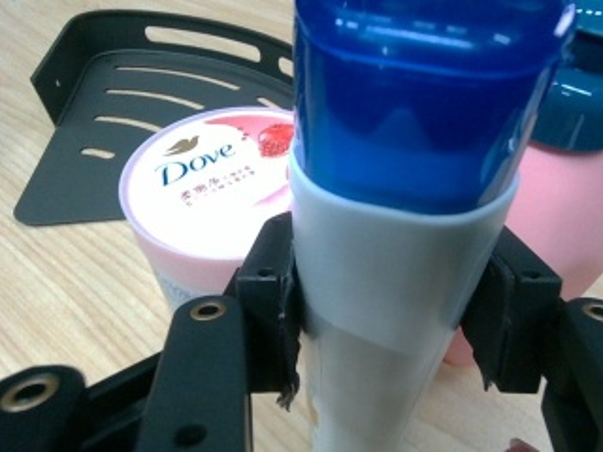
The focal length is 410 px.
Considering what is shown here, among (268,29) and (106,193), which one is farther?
(268,29)

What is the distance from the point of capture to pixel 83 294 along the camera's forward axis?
21.6cm

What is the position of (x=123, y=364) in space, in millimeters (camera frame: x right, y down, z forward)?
(-79, 62, 191)

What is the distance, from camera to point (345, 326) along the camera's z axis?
77 mm

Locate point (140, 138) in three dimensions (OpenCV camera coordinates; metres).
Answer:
(-0.115, -0.063, 0.304)

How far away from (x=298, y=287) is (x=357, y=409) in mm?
35

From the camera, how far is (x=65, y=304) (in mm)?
212

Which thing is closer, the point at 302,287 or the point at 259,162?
the point at 302,287

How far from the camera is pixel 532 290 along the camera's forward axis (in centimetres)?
6.9

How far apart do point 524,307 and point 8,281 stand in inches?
9.59

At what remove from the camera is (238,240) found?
147 millimetres

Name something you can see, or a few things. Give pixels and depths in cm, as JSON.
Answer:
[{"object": "pink-and-white Dove jar", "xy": [198, 198], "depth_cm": 16.1}, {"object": "teal pump", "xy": [585, 104], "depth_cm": 10.5}, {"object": "blue cap", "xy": [411, 138], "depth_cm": 5.2}]

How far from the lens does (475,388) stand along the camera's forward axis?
17.8 centimetres

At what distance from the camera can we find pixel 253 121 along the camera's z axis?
0.648 ft

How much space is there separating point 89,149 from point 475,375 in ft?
0.926

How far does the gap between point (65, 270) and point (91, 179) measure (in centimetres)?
7.1

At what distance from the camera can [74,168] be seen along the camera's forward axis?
0.281 meters

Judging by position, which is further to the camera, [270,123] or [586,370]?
[270,123]
